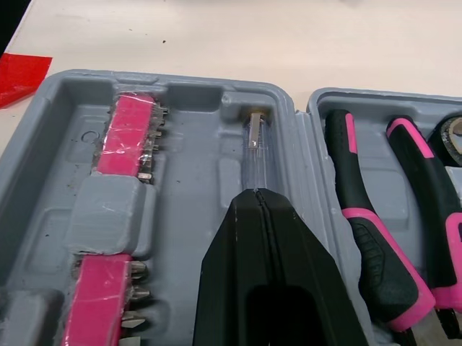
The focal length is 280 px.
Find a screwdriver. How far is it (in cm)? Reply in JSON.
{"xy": [398, 298], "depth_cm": 9.2}
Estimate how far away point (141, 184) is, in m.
0.111
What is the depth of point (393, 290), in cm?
9.3
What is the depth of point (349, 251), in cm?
10.2
